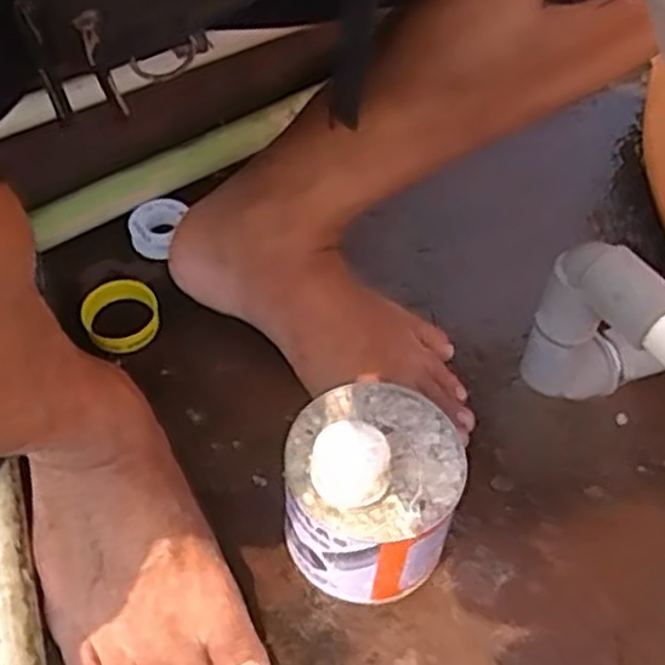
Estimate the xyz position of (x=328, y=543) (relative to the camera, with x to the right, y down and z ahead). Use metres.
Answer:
(-0.002, 0.115, 0.459)

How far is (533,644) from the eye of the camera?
1.639ft

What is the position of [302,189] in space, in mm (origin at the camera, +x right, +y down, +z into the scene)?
(-19, -91, 540)

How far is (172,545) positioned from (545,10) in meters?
0.34

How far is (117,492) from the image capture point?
0.48 metres

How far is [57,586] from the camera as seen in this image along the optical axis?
47.9 centimetres

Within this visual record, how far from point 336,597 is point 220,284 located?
8.81 inches

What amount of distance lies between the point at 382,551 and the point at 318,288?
18.2cm

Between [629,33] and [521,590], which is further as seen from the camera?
[521,590]

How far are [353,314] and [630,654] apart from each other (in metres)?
0.26

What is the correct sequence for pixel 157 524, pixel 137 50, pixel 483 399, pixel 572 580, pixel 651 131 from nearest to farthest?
pixel 137 50 → pixel 157 524 → pixel 572 580 → pixel 483 399 → pixel 651 131

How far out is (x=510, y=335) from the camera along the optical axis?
2.090ft

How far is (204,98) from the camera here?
0.78 m

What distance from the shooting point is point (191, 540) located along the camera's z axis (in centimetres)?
47.9

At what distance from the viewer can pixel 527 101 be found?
479 millimetres

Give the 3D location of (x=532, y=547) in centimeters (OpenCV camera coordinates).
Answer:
(12.6, 13.6, 53.8)

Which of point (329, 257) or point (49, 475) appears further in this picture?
point (329, 257)

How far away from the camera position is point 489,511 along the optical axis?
0.55 m

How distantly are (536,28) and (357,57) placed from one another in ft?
0.30

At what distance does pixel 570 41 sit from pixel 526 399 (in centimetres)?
26.4

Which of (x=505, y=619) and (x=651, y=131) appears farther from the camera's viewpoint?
(x=651, y=131)

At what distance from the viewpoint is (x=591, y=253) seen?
0.43 m

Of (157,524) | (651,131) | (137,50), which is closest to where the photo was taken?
(137,50)
